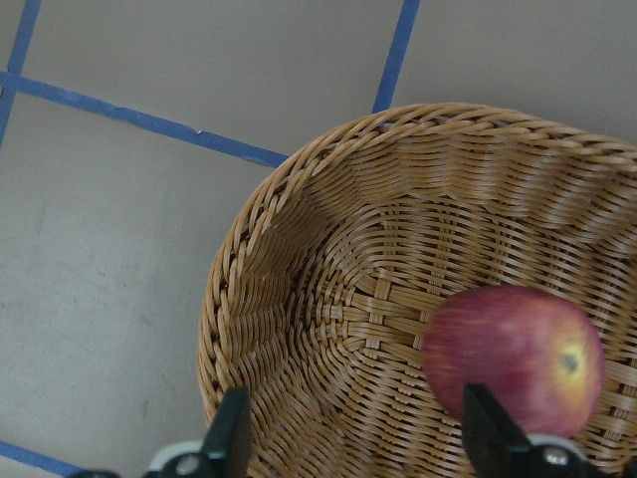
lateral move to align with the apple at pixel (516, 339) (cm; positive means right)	+8.0
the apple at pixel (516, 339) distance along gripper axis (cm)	5.8
